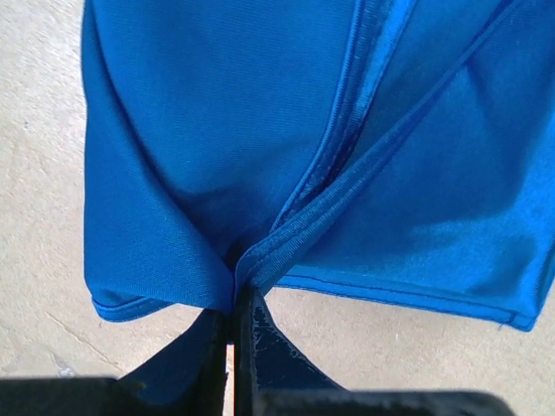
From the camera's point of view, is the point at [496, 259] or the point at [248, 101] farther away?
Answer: point at [496, 259]
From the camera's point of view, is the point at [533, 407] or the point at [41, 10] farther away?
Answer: point at [533, 407]
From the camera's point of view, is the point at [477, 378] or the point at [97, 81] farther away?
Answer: point at [477, 378]
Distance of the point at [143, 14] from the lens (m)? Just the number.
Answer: 0.115
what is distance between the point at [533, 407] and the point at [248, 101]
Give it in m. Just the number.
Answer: 0.183
